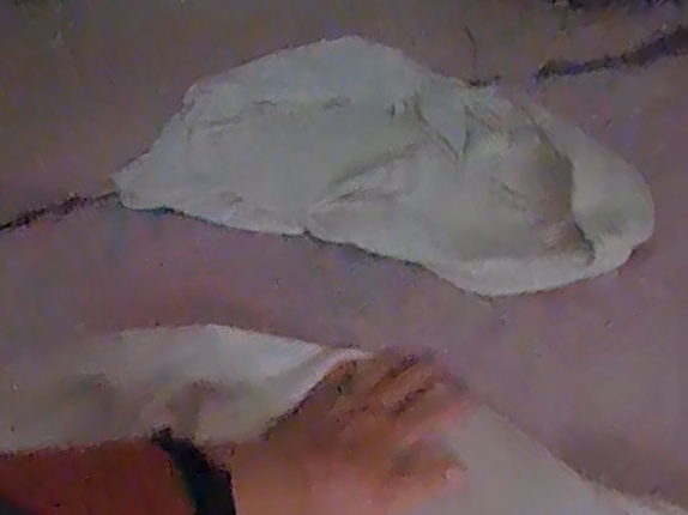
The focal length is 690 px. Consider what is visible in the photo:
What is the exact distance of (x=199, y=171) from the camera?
30.15 inches

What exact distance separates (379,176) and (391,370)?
0.807 feet

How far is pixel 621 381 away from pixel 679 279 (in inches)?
5.17

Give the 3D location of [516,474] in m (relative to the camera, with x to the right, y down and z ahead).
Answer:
(0.113, 0.143, 0.454)

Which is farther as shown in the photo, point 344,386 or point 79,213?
point 79,213

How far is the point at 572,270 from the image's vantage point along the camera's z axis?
1.932 ft

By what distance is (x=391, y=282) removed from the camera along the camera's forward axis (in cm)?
59.4

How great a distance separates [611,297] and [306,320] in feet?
0.855

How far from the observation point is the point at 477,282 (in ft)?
1.976

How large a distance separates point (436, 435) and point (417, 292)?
14.4 centimetres

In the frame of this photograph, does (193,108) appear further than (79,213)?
Yes

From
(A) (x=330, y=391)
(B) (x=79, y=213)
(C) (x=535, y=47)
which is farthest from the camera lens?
(C) (x=535, y=47)

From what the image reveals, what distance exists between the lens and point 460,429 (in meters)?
0.485

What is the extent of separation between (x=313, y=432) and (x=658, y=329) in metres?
0.303

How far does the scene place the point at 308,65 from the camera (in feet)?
2.707

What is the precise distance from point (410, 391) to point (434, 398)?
18 millimetres

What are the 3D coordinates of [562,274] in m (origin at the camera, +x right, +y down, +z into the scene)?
(0.187, 0.015, 0.591)

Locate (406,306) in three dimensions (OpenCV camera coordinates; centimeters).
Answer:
(5.3, 4.1, 57.7)

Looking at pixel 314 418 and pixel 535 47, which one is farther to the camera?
pixel 535 47

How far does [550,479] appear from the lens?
0.447 meters

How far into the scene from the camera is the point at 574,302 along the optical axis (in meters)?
0.585

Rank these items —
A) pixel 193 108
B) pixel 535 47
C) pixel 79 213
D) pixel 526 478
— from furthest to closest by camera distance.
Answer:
pixel 535 47 → pixel 193 108 → pixel 79 213 → pixel 526 478

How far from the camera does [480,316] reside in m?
0.579
